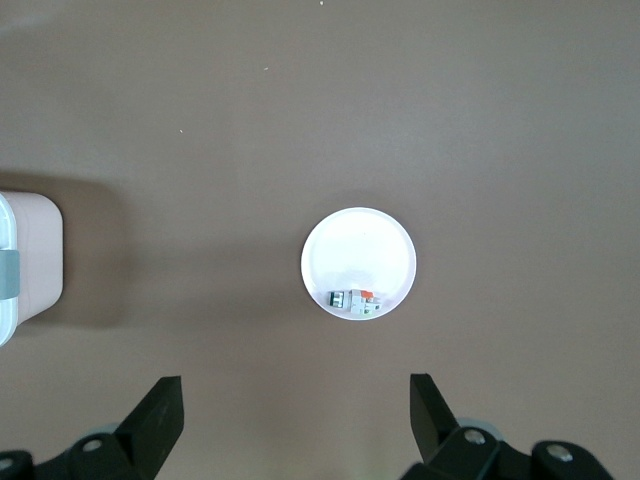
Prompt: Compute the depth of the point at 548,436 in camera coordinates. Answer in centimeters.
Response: 67.1 centimeters

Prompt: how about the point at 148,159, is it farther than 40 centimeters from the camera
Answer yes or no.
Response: yes

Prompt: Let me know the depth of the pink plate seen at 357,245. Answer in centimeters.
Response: 63.2 centimeters

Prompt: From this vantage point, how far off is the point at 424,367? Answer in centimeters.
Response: 66.0 centimeters

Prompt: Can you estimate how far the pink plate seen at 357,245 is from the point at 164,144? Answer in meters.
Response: 0.353 meters

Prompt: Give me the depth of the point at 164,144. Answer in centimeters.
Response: 62.4 centimeters

